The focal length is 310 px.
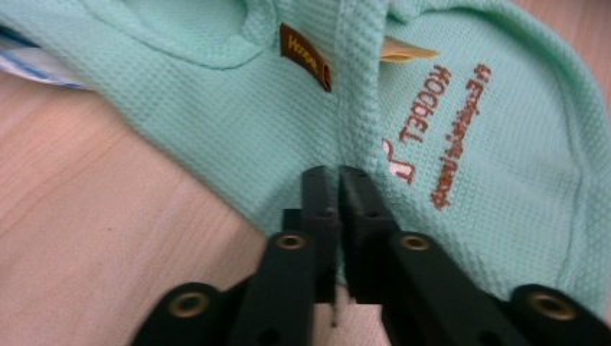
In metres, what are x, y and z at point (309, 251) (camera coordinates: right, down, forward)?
(0.001, 0.017, 0.066)

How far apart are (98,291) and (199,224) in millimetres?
36

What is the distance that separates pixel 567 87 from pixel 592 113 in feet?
0.054

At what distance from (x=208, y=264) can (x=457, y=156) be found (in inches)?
3.66

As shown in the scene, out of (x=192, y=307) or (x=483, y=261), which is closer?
(x=192, y=307)

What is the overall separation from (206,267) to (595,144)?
0.155 m

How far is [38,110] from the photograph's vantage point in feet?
0.368

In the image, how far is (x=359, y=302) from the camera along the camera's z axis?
0.252 feet

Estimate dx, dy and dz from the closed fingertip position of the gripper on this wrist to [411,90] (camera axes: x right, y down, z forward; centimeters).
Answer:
(3.1, -3.9, 0.5)

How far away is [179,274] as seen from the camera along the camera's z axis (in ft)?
0.332

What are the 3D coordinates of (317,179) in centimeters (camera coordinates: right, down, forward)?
(0.3, 0.2, 9.1)

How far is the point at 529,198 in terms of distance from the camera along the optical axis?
11.0 cm

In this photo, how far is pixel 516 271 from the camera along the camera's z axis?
0.097 metres

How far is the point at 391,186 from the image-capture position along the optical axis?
0.320 ft

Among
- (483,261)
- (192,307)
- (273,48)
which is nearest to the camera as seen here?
(192,307)

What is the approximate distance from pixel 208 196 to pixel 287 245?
0.155 ft

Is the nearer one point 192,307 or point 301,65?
point 192,307

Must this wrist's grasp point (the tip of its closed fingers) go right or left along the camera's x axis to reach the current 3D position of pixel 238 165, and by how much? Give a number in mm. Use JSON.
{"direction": "left", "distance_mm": 30}

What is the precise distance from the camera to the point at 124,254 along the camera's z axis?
0.101m

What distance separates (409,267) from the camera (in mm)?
62

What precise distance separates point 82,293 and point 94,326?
1.1 cm

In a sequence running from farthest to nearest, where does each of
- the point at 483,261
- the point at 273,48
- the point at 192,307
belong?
the point at 273,48 > the point at 483,261 > the point at 192,307

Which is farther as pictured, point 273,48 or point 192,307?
point 273,48

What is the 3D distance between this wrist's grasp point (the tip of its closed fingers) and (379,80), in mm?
46

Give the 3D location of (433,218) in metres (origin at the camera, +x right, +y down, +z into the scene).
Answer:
(0.039, 0.014, 0.097)

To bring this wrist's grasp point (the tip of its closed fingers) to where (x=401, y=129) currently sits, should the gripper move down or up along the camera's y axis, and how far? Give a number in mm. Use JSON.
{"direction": "up", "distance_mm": 23}

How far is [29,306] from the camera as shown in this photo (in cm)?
9.3
